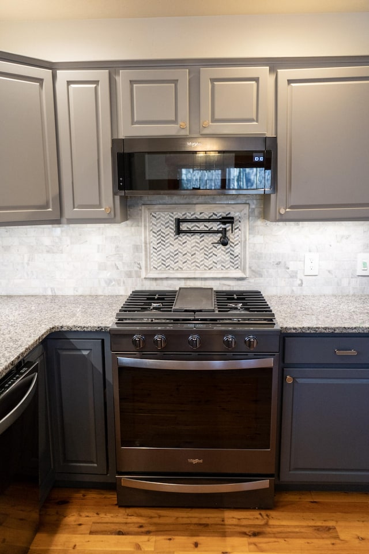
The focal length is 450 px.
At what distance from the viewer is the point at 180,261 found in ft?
9.00

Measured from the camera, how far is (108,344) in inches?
86.4

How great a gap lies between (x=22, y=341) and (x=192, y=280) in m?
1.14

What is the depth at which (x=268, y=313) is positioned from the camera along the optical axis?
221 centimetres

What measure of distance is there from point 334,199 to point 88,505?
2021 millimetres

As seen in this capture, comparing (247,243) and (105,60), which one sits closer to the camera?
(105,60)

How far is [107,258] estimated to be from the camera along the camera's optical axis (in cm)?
276

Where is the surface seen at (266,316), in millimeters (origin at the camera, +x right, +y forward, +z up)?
(397, 2168, -191)

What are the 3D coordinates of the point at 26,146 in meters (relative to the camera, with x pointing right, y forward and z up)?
(-0.80, 2.28, 0.66)

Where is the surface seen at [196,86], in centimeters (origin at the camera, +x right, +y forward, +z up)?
(6, 227, 96)

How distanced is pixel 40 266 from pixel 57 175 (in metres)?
0.65

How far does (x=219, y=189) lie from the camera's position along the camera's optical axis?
7.45ft

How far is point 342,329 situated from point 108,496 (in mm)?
1475

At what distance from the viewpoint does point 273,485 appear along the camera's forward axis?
2225 mm

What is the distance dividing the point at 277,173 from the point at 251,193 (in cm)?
19

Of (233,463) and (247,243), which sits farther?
(247,243)

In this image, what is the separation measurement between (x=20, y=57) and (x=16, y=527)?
2.13 m

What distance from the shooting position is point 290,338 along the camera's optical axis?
84.5 inches

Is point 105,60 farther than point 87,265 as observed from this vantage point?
No

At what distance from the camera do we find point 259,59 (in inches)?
88.0

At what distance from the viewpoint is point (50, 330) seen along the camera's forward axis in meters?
2.15
